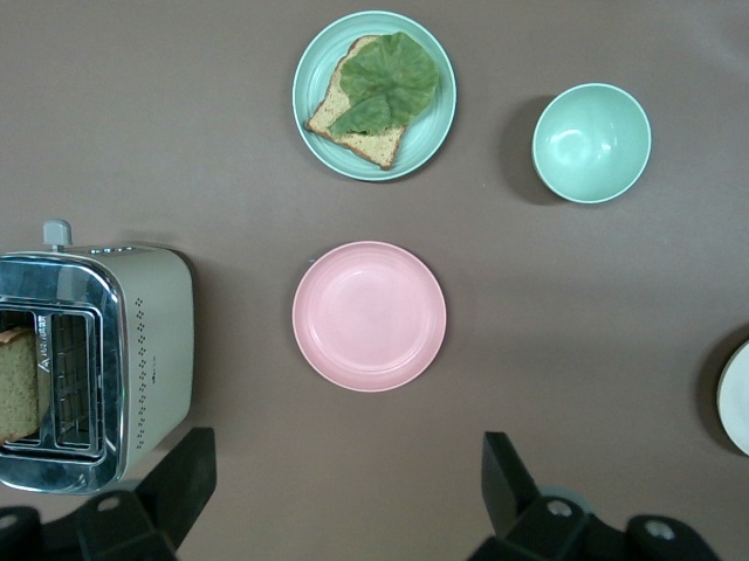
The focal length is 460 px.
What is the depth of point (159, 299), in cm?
50.8
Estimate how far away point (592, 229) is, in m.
0.583
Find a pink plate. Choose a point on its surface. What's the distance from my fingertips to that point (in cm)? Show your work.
Where the fingertips would meet: at (349, 456), depth: about 16.4 cm
Pink plate: at (369, 316), depth: about 60.7 cm
Ahead = object depth - fingertip depth = 60.7 - 16.4 = 44.3 cm
Right of the fingertips: about -0.2 cm
Down from the fingertips: about -2.1 cm
Distance = sqrt(ahead^2 + right^2 + down^2) = sqrt(44.3^2 + (-0.2)^2 + (-2.1)^2) = 44.4 cm
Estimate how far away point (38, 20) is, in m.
0.571
